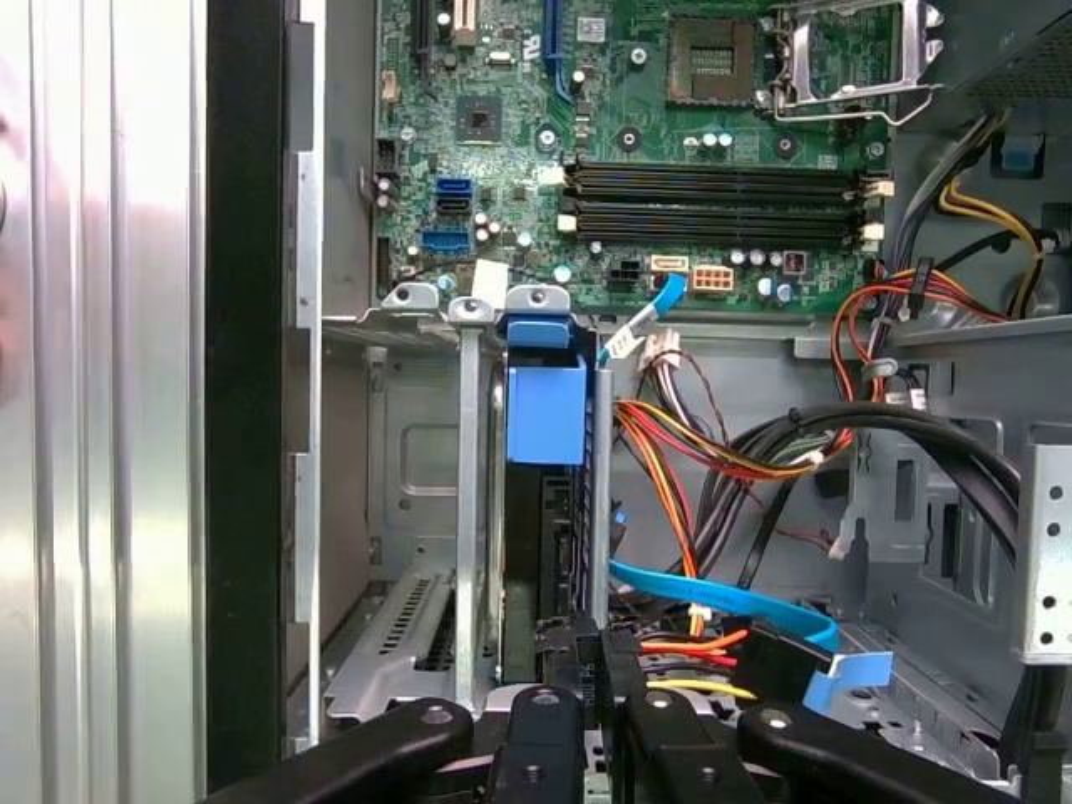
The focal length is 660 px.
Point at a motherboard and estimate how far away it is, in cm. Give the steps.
Position in the image: (593, 146)
Edge pixels: (376, 154), (885, 158)
Apparent size = sqrt((885 - 376)^2 + (158 - 154)^2) = 509 px
Physical size: about 24.4 cm
Depth = focal length * physical size / apparent size = 660 * 24.4 / 509 = 31.6 cm
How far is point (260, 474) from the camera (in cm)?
16.4
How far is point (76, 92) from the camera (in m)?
0.329
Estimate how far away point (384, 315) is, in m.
0.190
